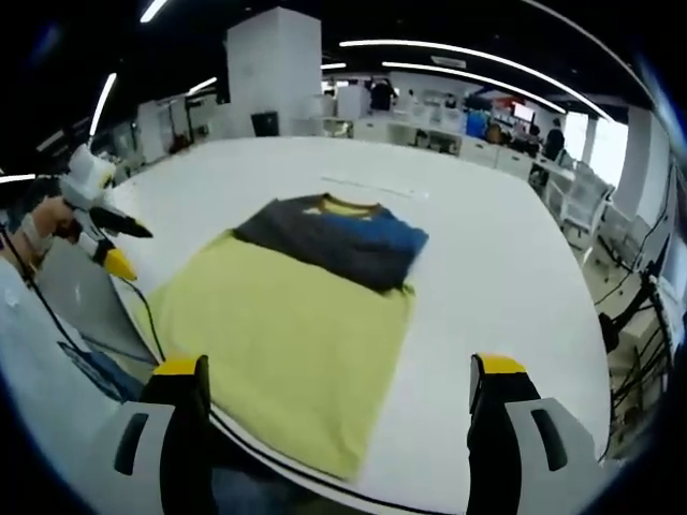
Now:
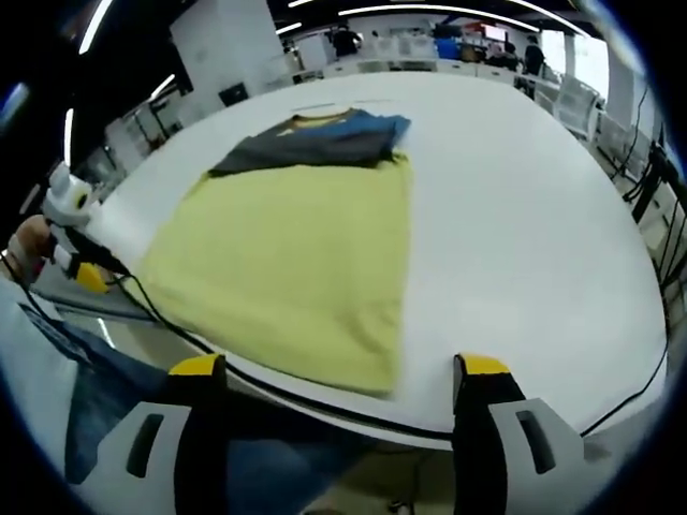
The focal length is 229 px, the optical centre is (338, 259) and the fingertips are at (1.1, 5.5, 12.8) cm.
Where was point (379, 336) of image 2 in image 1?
[352, 448]
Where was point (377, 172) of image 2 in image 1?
[385, 300]
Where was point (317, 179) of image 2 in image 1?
[330, 290]
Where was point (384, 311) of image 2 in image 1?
[359, 432]
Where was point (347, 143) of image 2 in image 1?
[367, 256]
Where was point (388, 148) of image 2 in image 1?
[401, 277]
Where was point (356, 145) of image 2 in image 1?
[375, 263]
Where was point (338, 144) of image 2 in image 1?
[359, 254]
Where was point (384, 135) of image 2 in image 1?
[402, 258]
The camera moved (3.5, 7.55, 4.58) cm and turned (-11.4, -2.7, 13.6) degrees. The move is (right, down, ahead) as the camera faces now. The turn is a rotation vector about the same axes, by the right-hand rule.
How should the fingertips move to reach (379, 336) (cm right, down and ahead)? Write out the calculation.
In image 1: (352, 448)
Lens distortion: too large to triangulate
Depth: about 12.9 cm
Right of the camera: about 2.4 cm
Down from the camera: about 4.6 cm
Offset = (right, down, depth) - fingertips = (2.4, 4.6, 12.9) - (1.1, 5.5, 12.8) = (1.3, -0.9, 0.1) cm
Would closing now pinch that exact spot? yes
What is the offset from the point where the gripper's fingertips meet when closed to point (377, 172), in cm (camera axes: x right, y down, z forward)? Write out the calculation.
In image 1: (385, 300)
Lens distortion: too large to triangulate
Depth: about 23.5 cm
Right of the camera: about 4.2 cm
Down from the camera: about -9.5 cm
Offset = (right, down, depth) - fingertips = (4.2, -9.5, 23.5) - (1.1, 5.5, 12.8) = (3.1, -15.0, 10.7) cm
Would closing now pinch that exact spot? no
